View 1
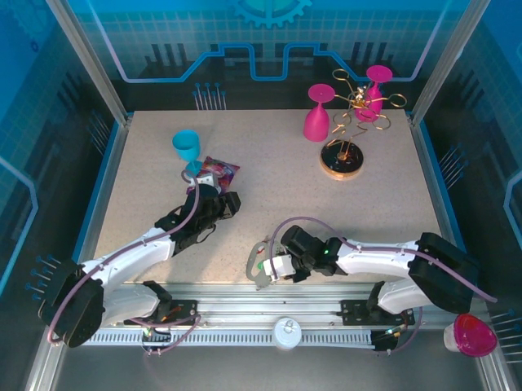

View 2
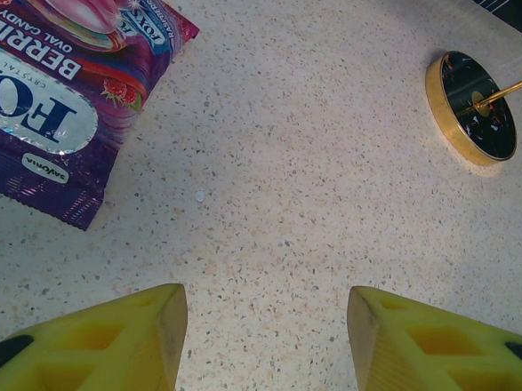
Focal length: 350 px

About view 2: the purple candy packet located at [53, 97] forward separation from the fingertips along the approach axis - 10.6 cm
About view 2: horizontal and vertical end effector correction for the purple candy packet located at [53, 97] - 11.1 cm left, 2.9 cm up
